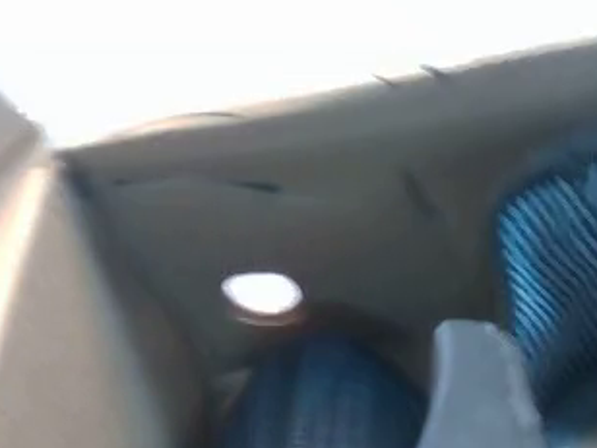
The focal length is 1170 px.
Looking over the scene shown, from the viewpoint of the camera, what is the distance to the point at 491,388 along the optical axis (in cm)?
9.4

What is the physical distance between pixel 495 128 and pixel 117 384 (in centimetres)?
14.2

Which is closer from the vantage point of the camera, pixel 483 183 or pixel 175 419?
pixel 483 183

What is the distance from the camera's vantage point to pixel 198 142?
346mm

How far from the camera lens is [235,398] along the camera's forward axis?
40.2cm

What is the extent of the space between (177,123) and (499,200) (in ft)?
0.314

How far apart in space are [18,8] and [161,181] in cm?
32.6

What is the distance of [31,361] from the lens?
0.332 m

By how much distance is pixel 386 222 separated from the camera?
361 millimetres

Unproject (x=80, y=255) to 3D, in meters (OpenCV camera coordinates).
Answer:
(-0.067, 0.009, 0.362)

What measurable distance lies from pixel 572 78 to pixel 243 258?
0.129m

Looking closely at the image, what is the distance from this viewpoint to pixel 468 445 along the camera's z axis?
0.278 ft

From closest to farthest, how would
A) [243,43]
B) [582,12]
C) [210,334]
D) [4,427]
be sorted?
[4,427] < [210,334] < [582,12] < [243,43]

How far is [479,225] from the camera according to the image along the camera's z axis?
35.5 centimetres

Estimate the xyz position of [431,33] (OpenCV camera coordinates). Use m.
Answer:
(0.059, -0.085, 0.521)

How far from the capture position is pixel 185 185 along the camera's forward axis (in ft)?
1.185

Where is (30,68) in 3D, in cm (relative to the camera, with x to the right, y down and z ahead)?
(-13.9, -8.0, 60.8)

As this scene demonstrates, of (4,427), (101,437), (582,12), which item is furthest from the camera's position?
(582,12)

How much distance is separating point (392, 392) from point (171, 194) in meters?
0.093

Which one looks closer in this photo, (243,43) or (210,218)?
(210,218)

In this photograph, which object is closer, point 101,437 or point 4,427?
point 4,427

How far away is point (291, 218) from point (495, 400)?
275 mm

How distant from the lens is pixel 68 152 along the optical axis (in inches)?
14.07
